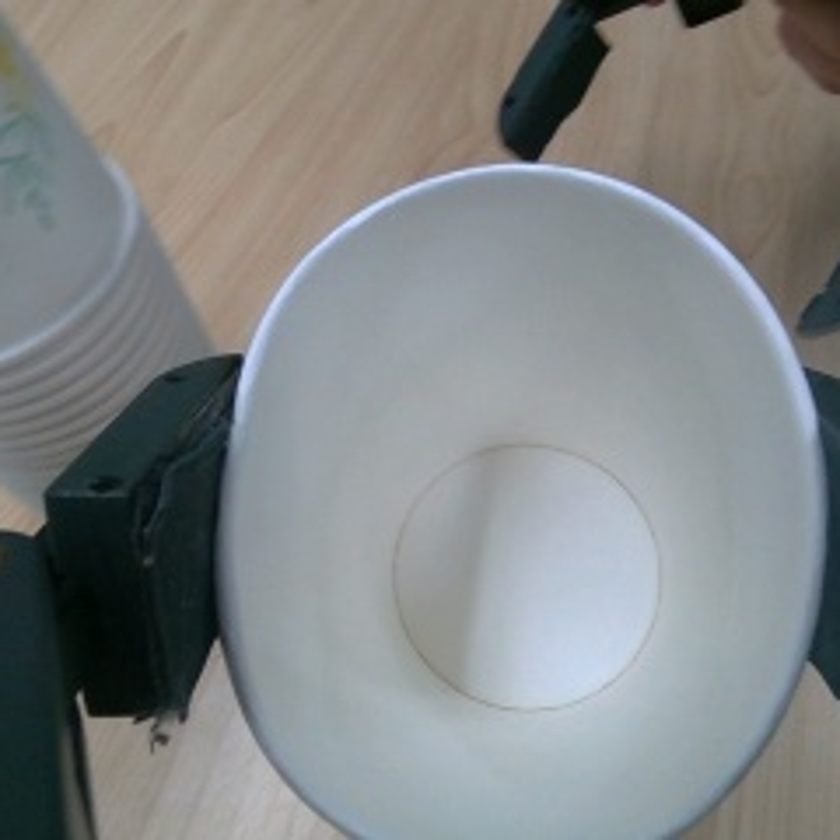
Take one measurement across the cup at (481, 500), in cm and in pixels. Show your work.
Real span ~ 6.2 cm
Edges: (227, 496), (822, 507)
Span in the image = sqrt((822 - 227)**2 + (507 - 496)**2) = 595 px
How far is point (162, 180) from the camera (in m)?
0.321
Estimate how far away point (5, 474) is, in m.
0.190
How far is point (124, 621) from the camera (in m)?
0.068
